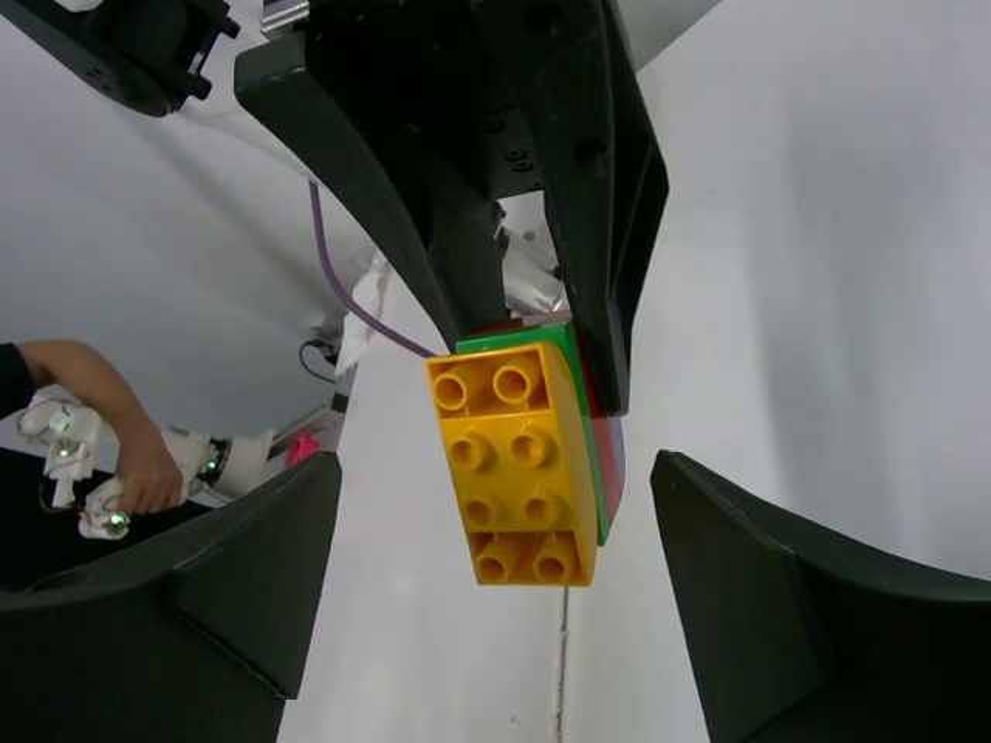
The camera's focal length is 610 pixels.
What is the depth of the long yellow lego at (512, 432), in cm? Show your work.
Actual size ≈ 6.0 cm
Endpoints: (494, 351), (546, 583)
Size in pixels = √((546 - 494)² + (583 - 351)²) = 238 px
Depth = focal length × actual size / size in pixels = 610 × 6.0 / 238 = 15.4 cm
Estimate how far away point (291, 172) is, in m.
1.060
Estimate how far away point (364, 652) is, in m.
0.644
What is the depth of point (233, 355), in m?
1.436
